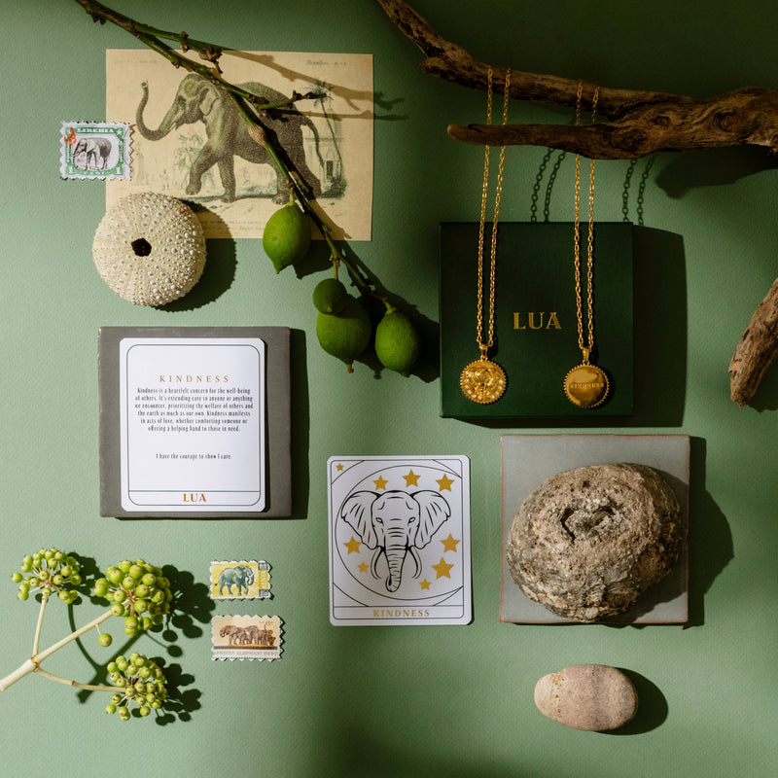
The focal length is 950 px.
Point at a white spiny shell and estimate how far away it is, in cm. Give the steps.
Pixel: (150, 249)
Edges: (115, 205), (186, 293)
Apparent size = √((186 - 115)² + (293 - 205)²) = 113 px
Actual size ≈ 5.7 cm
Distance from the camera = focal length · actual size / apparent size = 950 · 5.7 / 113 = 47.9 cm
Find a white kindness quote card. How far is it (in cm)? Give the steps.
Pixel: (192, 423)
Edges: (188, 339), (195, 511)
Apparent size = √((195 - 188)² + (511 - 339)²) = 172 px
Actual size ≈ 9.0 cm
Distance from the camera = focal length · actual size / apparent size = 950 · 9.0 / 172 = 49.7 cm
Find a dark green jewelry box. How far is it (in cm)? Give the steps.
Pixel: (537, 315)
Edges: (442, 323), (632, 309)
Apparent size = √((632 - 442)² + (323 - 309)²) = 191 px
Actual size ≈ 9.7 cm
Distance from the camera = focal length · actual size / apparent size = 950 · 9.7 / 191 = 48.2 cm
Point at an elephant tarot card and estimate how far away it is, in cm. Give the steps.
Pixel: (399, 540)
Edges: (397, 456), (403, 623)
Apparent size = √((403 - 397)² + (623 - 456)²) = 167 px
Actual size ≈ 8.8 cm
Distance from the camera = focal length · actual size / apparent size = 950 · 8.8 / 167 = 50.1 cm
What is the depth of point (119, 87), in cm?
48.8
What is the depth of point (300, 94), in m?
0.484
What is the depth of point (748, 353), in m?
0.477
